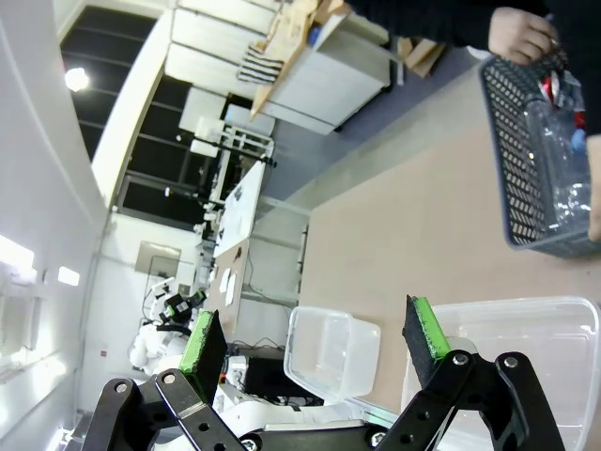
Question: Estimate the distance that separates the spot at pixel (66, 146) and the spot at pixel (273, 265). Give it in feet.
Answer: 8.3

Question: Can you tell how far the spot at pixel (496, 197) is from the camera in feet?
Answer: 1.8

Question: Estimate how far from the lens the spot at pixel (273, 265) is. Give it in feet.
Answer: 11.1

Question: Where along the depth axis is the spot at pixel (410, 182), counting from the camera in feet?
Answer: 2.6

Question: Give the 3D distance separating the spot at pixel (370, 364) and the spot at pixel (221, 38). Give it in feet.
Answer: 17.2

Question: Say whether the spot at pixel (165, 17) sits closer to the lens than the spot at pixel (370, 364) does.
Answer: no

